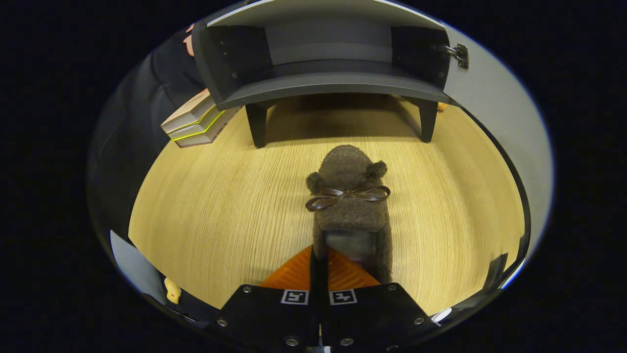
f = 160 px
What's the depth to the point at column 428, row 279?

0.131 meters

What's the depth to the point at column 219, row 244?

0.186 meters

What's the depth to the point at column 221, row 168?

0.279 meters

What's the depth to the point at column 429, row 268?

0.141 meters

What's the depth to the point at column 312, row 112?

0.355 meters

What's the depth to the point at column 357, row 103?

0.367 meters

